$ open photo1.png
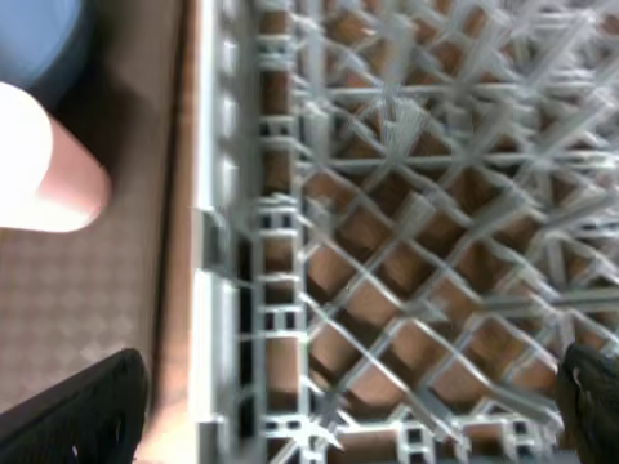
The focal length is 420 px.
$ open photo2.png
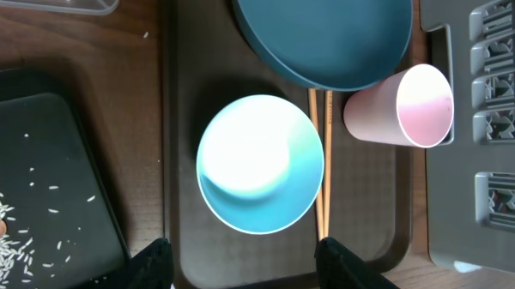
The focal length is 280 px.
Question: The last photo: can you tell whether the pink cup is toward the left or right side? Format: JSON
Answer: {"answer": "right"}

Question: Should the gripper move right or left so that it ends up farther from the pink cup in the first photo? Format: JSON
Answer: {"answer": "right"}

